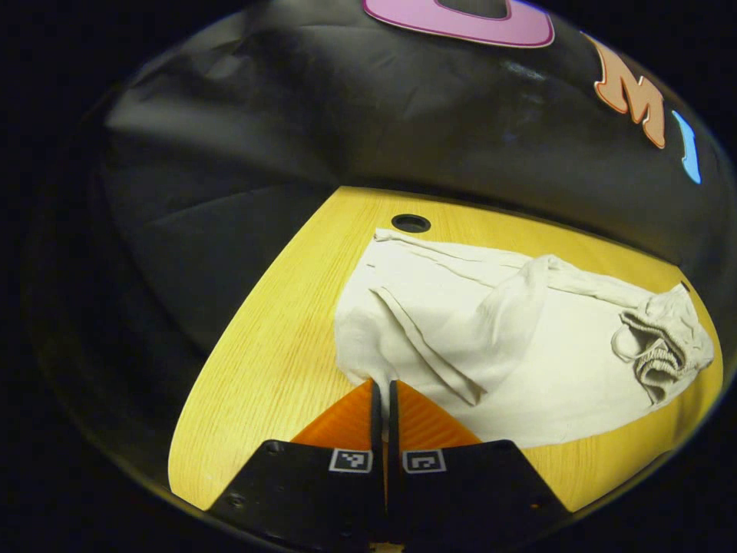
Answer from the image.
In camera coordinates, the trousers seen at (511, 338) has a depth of 0.158 m.
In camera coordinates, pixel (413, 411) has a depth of 0.102 m.
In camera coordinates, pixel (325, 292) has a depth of 0.218 m.
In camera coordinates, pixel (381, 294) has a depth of 0.203 m.
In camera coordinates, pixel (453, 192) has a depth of 0.383 m.
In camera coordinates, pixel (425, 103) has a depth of 0.259 m.
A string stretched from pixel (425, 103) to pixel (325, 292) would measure 0.319 m.
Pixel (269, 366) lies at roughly 0.153 m from the camera.
